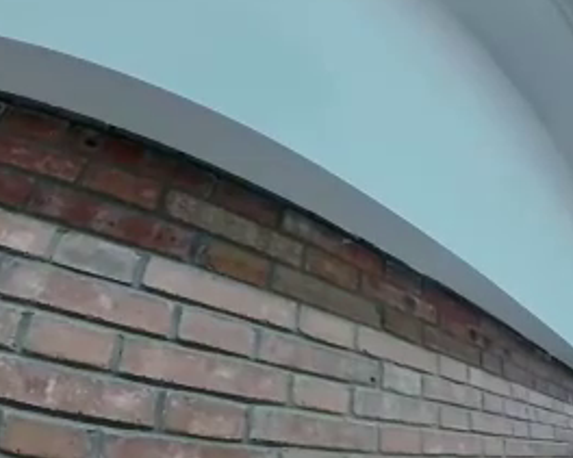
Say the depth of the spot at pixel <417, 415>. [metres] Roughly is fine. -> Depth: 0.53 m.
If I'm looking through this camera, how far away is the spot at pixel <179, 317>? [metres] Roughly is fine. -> It's roughly 0.44 m from the lens.
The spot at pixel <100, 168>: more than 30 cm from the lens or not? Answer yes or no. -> yes
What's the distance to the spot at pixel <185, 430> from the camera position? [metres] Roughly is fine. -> Close to 0.36 m.
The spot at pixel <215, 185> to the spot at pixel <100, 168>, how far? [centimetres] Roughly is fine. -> Close to 18 cm.
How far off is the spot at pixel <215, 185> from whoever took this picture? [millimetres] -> Depth: 570 mm.
